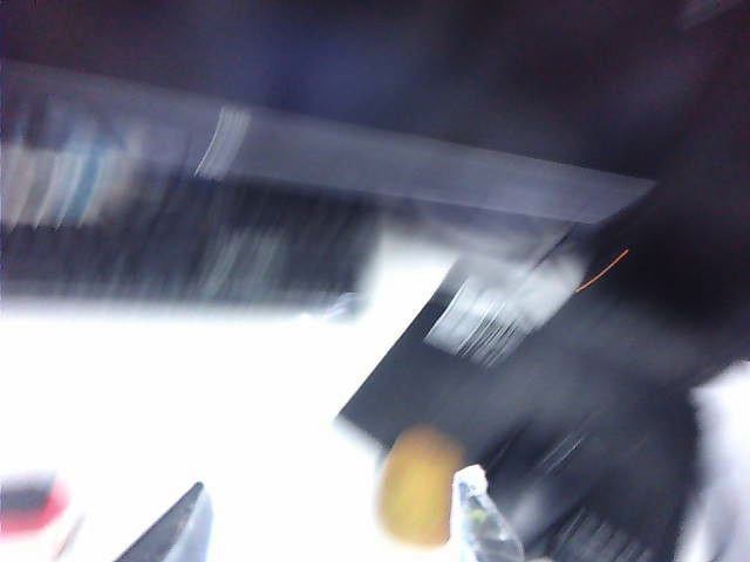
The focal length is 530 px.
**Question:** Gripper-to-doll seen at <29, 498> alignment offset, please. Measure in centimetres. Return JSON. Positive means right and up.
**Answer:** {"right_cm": -19.2, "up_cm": -18.0}

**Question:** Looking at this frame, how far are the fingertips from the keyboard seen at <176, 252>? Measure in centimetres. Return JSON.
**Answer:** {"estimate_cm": 40.0}

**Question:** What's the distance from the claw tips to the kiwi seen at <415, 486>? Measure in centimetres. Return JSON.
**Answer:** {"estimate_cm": 23.9}

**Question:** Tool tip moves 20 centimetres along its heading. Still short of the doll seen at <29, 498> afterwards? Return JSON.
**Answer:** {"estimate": false}

